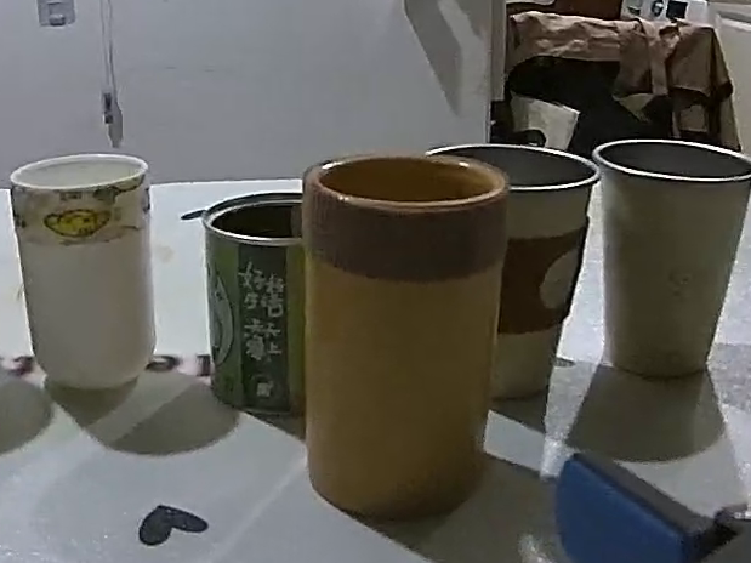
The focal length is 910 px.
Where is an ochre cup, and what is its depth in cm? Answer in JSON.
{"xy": [400, 334], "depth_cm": 29.0}
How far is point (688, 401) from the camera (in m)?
0.39
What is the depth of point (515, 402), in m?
0.40
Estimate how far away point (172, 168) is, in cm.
137.0
